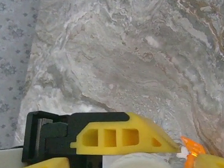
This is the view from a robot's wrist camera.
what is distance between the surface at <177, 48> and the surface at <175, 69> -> 0.033 metres
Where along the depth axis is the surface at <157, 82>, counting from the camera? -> 0.360 metres
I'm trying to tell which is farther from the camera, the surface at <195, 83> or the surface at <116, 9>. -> the surface at <116, 9>
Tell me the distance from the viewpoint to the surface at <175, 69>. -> 0.339 metres
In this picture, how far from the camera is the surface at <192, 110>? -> 0.312 metres
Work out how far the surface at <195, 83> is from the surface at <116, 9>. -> 0.223 metres
